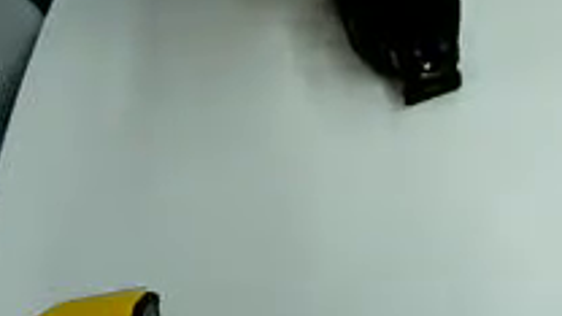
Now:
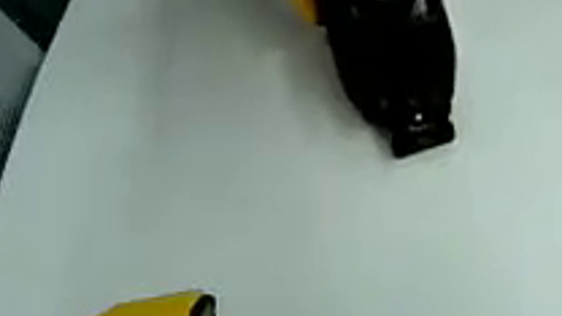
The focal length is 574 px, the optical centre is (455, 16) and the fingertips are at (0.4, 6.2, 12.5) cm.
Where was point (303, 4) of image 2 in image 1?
out of view
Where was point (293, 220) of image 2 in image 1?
[298, 170]
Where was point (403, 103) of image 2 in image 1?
[411, 55]
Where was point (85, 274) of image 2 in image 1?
[85, 237]
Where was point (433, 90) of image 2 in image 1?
[442, 39]
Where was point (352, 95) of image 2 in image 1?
[358, 48]
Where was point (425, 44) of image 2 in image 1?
out of view
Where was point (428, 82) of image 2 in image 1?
[436, 32]
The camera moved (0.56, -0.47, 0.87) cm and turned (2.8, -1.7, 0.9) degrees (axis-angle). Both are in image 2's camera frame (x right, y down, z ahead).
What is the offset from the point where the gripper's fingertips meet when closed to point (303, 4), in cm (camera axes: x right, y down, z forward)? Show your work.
Same point in image 1: out of view, so can't triangulate
Estimated depth ≈ 24.3 cm
Right of the camera ≈ -6.6 cm
Down from the camera ≈ -0.6 cm
From the fingertips = (right, down, depth) - fingertips = (-6.6, -0.6, 24.3) - (0.4, 6.2, 12.5) = (-7.0, -6.8, 11.8) cm
Would closing now pinch that exact spot? no
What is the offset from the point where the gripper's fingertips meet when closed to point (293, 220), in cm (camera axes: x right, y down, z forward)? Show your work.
Same point in image 1: (298, 170)
Lens distortion: too large to triangulate
Estimated depth ≈ 18.5 cm
Right of the camera ≈ -5.6 cm
Down from the camera ≈ 7.1 cm
From the fingertips = (right, down, depth) - fingertips = (-5.6, 7.1, 18.5) - (0.4, 6.2, 12.5) = (-6.0, 0.9, 6.0) cm
Would closing now pinch that exact spot? no
